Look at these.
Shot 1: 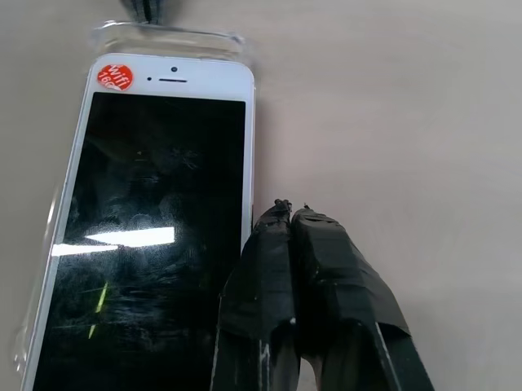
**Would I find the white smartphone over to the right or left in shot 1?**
left

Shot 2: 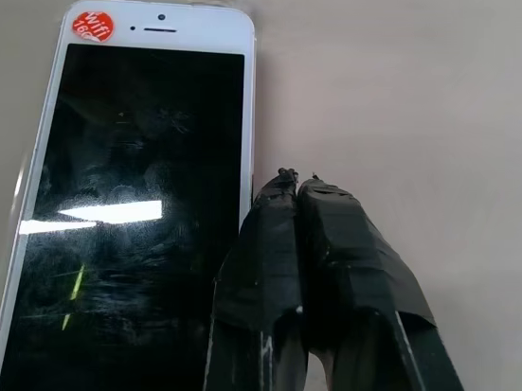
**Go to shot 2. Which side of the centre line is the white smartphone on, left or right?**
left

